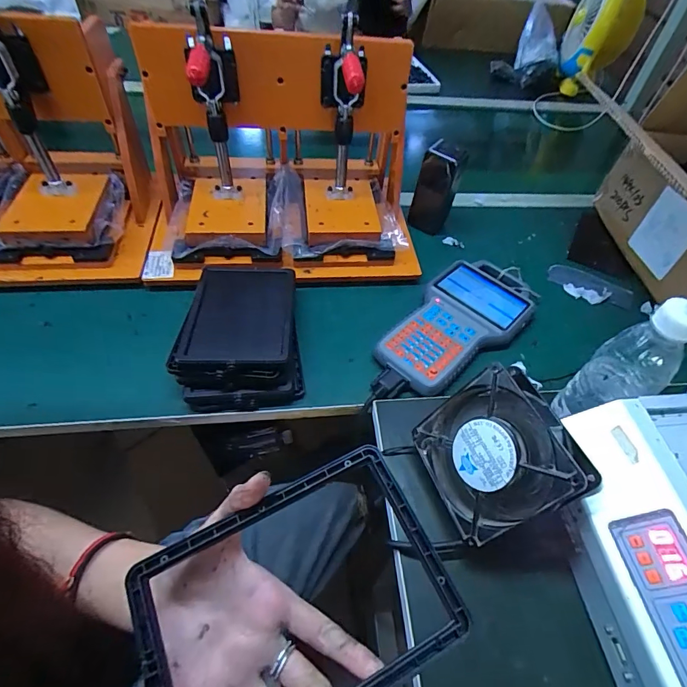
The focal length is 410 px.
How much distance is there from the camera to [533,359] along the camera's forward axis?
0.534 meters

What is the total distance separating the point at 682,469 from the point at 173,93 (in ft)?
2.154

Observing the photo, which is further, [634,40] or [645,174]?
[634,40]

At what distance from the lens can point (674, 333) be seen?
318mm

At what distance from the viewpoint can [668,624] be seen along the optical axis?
26.0 centimetres

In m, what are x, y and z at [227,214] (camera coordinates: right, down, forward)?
(-0.162, -0.183, 0.585)

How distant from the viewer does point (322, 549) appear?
1.763 ft

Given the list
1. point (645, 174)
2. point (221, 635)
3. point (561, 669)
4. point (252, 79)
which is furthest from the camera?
point (645, 174)

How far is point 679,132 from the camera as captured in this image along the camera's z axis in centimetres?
64.7

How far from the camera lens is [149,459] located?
0.990 meters

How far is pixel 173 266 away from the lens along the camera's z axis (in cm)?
56.5

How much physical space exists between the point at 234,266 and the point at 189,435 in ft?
1.931

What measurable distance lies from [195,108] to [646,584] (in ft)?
2.143

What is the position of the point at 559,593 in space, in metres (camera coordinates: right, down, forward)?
(0.186, 0.215, 0.348)

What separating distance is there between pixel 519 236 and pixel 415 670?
0.655 m

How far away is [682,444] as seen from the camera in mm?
314

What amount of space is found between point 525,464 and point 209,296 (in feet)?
1.362

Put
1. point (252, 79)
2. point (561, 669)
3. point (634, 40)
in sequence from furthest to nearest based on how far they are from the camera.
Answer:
point (634, 40), point (252, 79), point (561, 669)

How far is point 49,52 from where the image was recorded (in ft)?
1.594

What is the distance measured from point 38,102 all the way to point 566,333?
0.741 meters

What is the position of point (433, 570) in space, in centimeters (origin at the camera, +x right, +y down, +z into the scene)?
(5.3, 13.2, 23.9)

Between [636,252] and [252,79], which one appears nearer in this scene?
[252,79]

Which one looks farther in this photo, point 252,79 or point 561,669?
point 252,79
